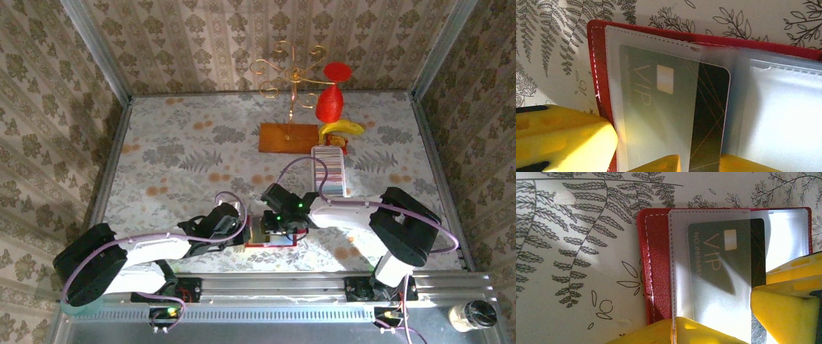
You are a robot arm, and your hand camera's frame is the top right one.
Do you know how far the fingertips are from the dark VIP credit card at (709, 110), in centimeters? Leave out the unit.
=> 2.8
